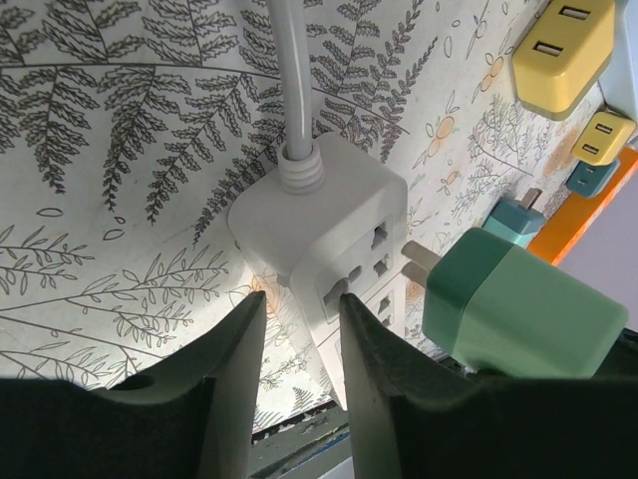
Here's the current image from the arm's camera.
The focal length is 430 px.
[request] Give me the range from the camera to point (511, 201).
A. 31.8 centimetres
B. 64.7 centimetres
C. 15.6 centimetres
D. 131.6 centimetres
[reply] A
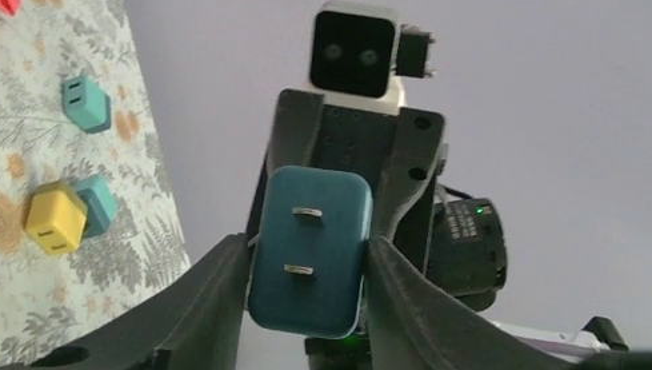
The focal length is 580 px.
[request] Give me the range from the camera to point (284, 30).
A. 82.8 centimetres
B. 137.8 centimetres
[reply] A
